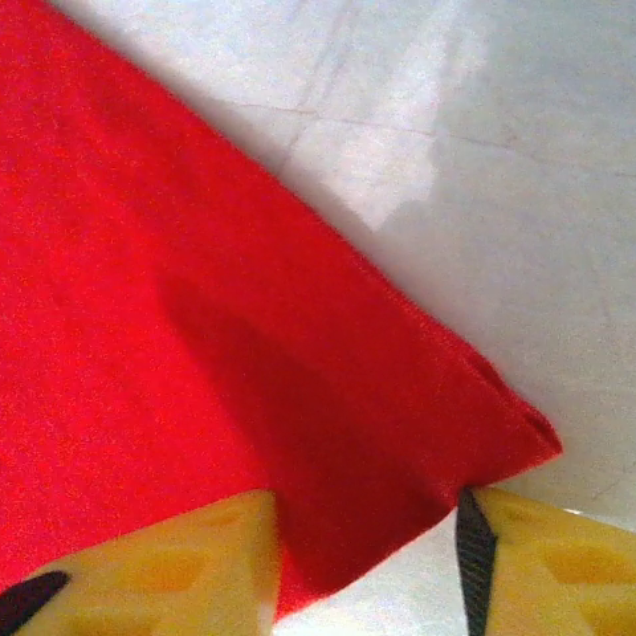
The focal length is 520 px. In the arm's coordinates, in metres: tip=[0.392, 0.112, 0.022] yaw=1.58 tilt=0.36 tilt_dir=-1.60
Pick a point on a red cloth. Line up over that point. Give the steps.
Red cloth: pixel (168, 343)
Going straight down, the gripper lands at: (380, 491)
Gap right in the picture ≈ -0.044 m
Gap up in the picture ≈ 0.024 m
Picture right, in the arm's axes = (cos(yaw), sin(yaw)) = (cos(1.58), sin(1.58)) = (-0.009, 1.000)
Picture up, in the arm's axes = (-sin(yaw), cos(yaw)) = (-1.000, -0.009)
Move = gap right · picture right + gap up · picture up = -0.044 · (-0.009, 1.000) + 0.024 · (-1.000, -0.009) = (-0.024, -0.044) m
Goal = tip + move = (0.392, 0.112) + (-0.024, -0.044) = (0.368, 0.068) m
Distance to move = √((-0.024)² + (-0.044)²) = 0.050 m
Lined up already (within 0.02 m)? 0.050 ≥ 0.02, so no
